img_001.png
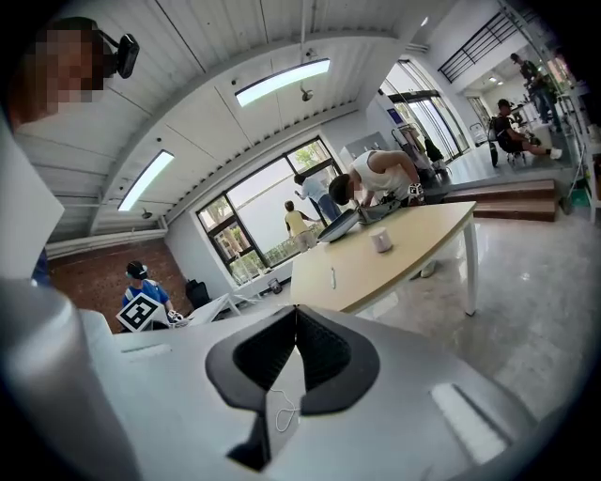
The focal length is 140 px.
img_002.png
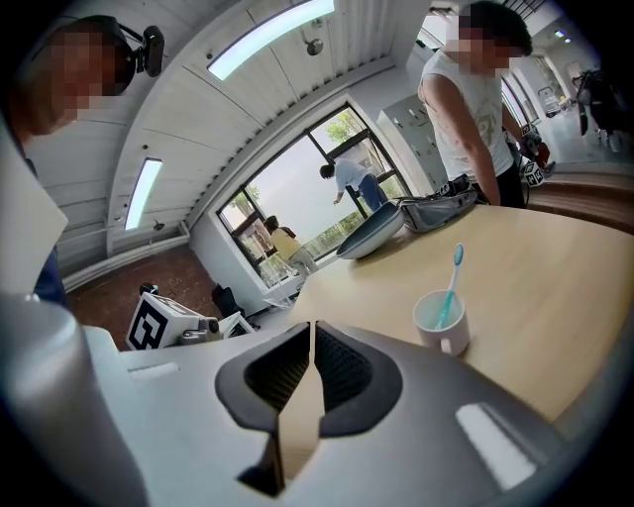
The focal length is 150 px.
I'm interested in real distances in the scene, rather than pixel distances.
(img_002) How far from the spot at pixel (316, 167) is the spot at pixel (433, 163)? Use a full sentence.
The estimated distance from the spot at pixel (316, 167) to the spot at pixel (433, 163) is 1.81 m.

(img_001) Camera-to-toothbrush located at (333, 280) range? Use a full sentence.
The distance from the camera to the toothbrush located at (333, 280) is 0.60 m.

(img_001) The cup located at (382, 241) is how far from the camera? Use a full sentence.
In camera coordinates, the cup located at (382, 241) has a depth of 0.55 m.

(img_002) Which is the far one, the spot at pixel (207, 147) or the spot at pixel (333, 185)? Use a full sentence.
When the spot at pixel (207, 147) and the spot at pixel (333, 185) are compared by camera distance, the farther is the spot at pixel (333, 185).

